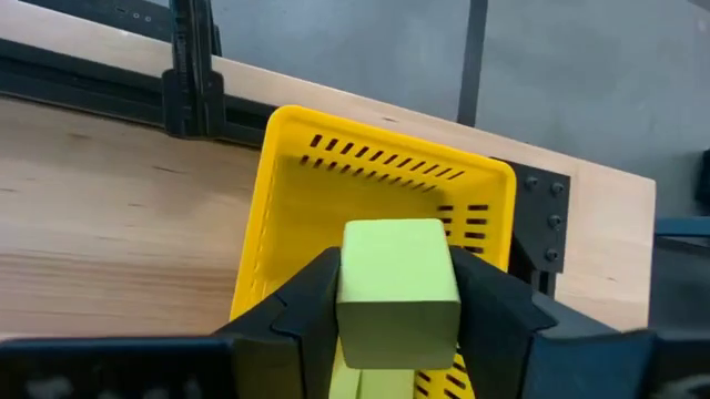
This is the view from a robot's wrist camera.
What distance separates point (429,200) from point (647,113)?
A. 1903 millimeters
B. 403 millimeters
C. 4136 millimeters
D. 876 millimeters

A.

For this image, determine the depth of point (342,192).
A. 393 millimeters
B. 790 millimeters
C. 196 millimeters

C.

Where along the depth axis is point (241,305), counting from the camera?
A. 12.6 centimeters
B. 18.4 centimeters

A.

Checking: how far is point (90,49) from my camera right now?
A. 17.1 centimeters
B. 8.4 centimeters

A.

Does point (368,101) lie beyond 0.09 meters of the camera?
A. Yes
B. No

A.

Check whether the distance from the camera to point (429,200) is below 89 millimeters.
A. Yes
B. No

B.

